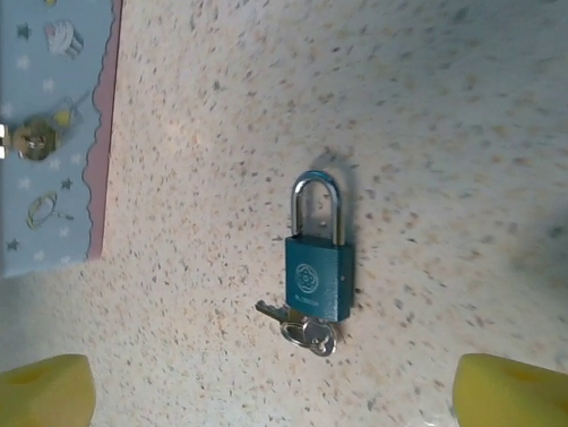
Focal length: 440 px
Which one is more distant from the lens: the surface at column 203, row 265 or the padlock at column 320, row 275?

The surface at column 203, row 265 is deeper.

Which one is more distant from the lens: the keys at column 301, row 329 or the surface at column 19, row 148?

The surface at column 19, row 148 is deeper.

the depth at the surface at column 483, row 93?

I'd estimate 11.3 cm.

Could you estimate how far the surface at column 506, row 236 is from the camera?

Close to 11.4 cm.

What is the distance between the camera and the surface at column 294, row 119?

Roughly 15.6 cm from the viewpoint.

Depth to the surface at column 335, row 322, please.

I'd say 15.5 cm.

